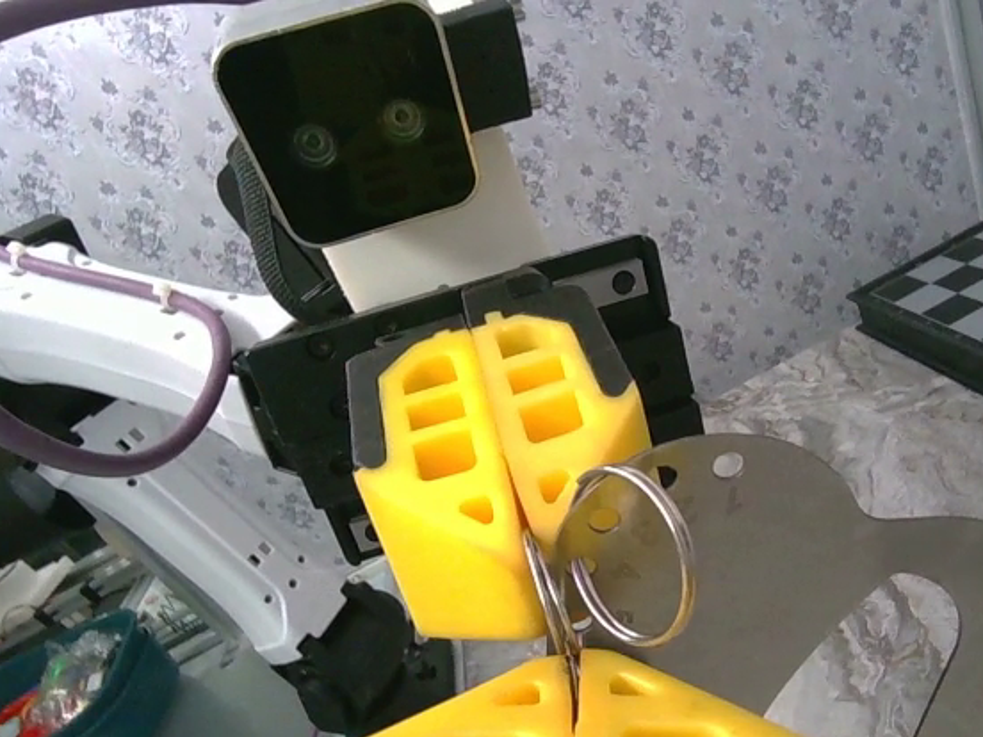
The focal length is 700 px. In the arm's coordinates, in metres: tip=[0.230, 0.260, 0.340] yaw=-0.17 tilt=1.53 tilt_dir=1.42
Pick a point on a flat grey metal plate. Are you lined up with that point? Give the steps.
Flat grey metal plate: pixel (850, 568)
Spot straight below the gripper: below the picture
Offset right in the picture ~ 0.043 m
Offset up in the picture ~ 0.035 m
Picture right, in the arm's axes = (cos(yaw), sin(yaw)) = (cos(-0.17), sin(-0.17)) = (0.986, -0.169)
Picture up, in the arm's axes = (-sin(yaw), cos(yaw)) = (0.169, 0.986)
Move = offset right * picture right + offset up * picture up = 0.043 * (0.986, -0.169) + 0.035 * (0.169, 0.986) = (0.048, 0.027) m
Target = tip + move = (0.230, 0.260) + (0.048, 0.027) = (0.278, 0.287) m
Length of the move = sqrt(0.048**2 + 0.027**2) = 0.055 m
Lined up (within 0.02 m)? 0.055 >= 0.02, so no
